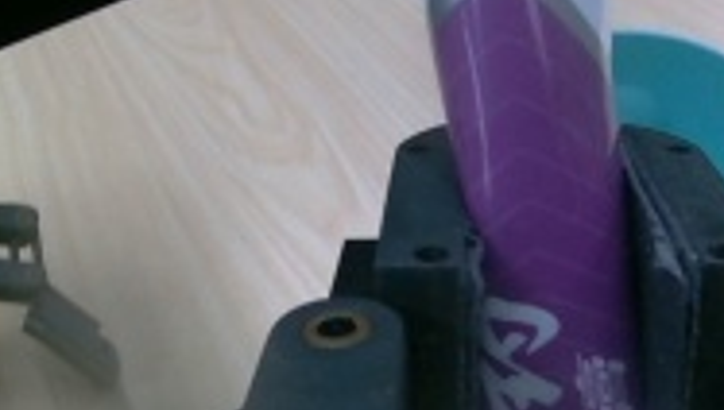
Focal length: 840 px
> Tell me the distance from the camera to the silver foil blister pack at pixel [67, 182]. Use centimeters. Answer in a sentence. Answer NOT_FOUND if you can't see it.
NOT_FOUND
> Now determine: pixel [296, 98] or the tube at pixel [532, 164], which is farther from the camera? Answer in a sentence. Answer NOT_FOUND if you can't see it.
My answer is pixel [296, 98].
